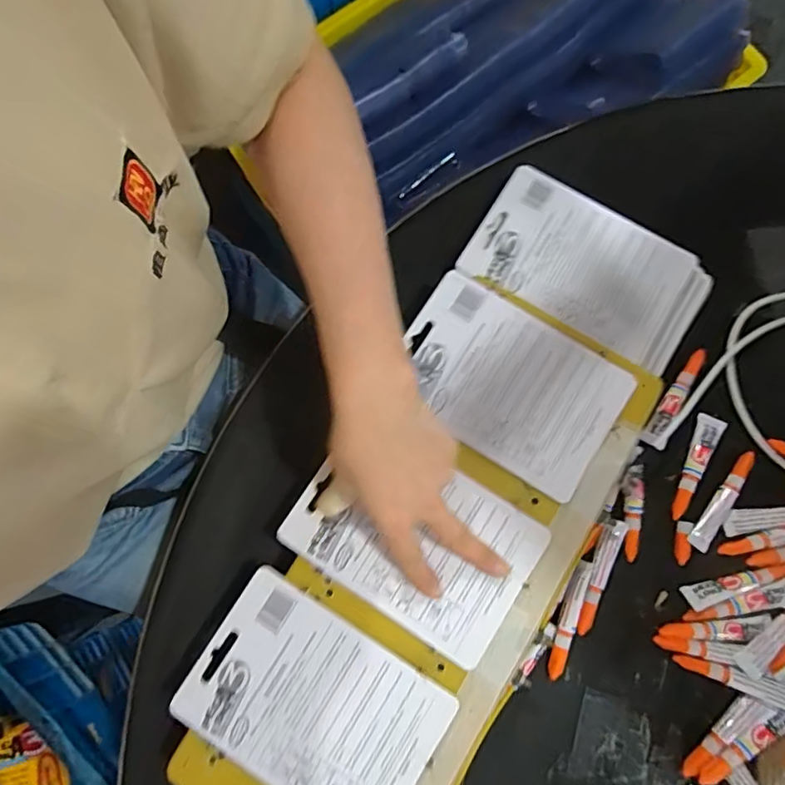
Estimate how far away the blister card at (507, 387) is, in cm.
41.2
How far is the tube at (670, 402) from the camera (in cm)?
44.0
